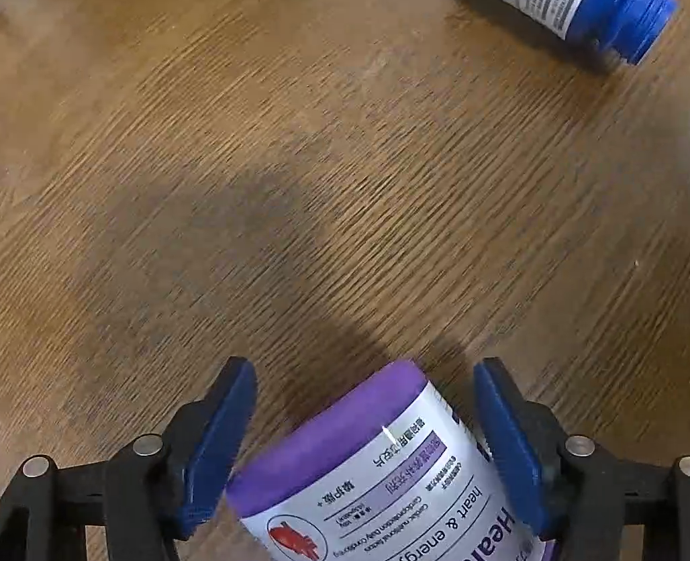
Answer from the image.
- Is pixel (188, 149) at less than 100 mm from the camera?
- no
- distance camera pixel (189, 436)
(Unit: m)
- 0.082 m or so.
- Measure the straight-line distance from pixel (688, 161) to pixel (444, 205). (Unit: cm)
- About 13.2 cm.
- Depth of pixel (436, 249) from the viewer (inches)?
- I'd say 5.8 in.
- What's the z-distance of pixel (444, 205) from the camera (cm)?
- It's roughly 15.0 cm from the lens.
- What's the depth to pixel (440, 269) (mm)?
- 146 mm or so.
